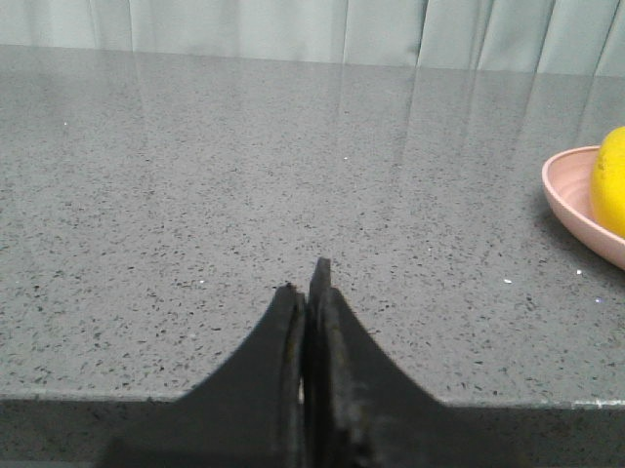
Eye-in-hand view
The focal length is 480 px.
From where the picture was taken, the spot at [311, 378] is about 11 centimetres away.
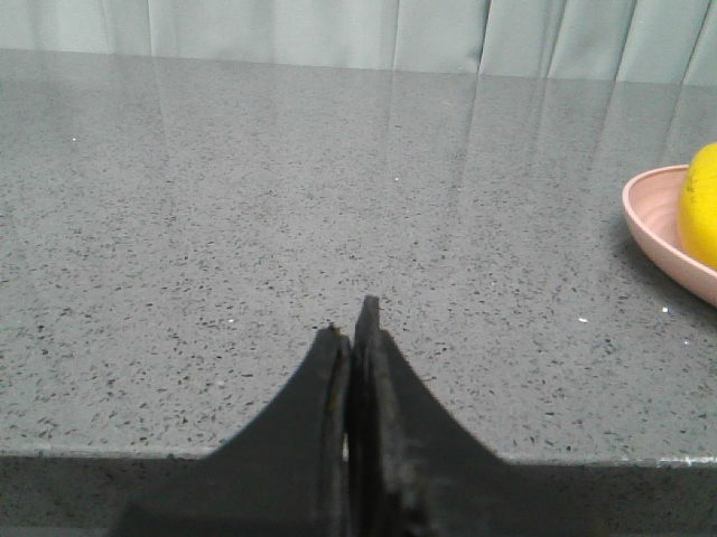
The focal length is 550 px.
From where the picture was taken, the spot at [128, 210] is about 33 centimetres away.
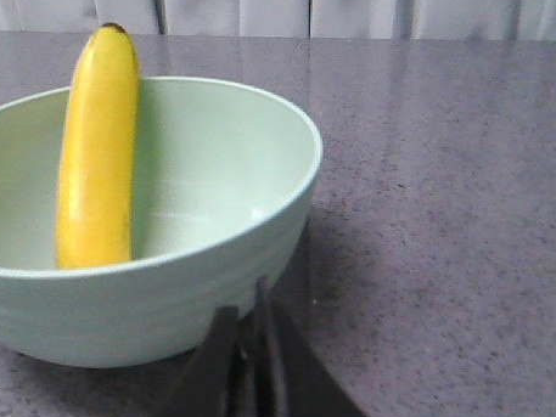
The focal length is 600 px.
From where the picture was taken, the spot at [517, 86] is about 60 centimetres away.
